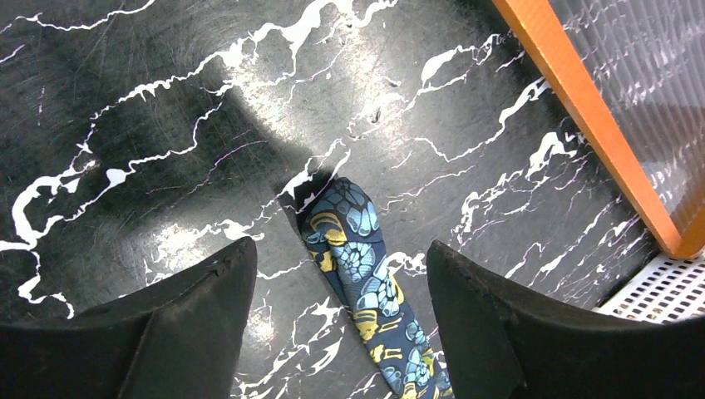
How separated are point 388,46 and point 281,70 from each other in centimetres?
5.8

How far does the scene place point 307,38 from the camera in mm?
161

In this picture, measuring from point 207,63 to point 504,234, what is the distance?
0.795 feet

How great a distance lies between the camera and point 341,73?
174 millimetres

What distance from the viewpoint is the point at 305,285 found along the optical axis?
8.26 inches

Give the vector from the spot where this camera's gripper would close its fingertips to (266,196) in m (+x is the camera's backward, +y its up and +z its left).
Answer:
(-0.030, 0.021, 0.037)

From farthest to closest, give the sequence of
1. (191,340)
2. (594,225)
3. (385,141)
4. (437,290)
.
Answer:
(594,225) > (385,141) > (437,290) > (191,340)

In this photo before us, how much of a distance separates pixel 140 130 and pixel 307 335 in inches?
5.92

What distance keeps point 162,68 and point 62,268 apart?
0.304 feet

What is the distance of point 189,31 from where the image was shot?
0.139m

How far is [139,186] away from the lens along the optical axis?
0.151 m

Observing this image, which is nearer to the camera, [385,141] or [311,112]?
[311,112]

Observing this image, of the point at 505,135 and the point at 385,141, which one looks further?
the point at 505,135

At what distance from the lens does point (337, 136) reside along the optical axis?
0.608 ft

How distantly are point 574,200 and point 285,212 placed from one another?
0.267 metres

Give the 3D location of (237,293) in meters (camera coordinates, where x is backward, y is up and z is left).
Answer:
(-0.123, -0.031, 0.037)

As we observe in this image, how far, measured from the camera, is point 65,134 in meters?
0.133

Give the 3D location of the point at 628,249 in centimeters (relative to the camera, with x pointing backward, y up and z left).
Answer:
(-40.7, -5.4, -32.4)

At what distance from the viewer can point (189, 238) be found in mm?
169

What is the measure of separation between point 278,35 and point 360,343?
0.657 feet

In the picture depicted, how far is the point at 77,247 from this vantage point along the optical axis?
148 millimetres

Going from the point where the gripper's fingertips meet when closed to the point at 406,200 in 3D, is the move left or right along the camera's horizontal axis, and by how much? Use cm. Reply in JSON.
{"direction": "right", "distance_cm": 4.0}

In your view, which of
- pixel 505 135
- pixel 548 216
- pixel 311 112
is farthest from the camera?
pixel 548 216

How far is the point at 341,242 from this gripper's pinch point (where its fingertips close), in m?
0.019

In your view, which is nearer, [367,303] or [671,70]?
[367,303]

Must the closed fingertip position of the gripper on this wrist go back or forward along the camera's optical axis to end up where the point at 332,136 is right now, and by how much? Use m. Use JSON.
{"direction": "forward", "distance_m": 0.035}

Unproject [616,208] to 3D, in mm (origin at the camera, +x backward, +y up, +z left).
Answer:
(-357, -5, -272)
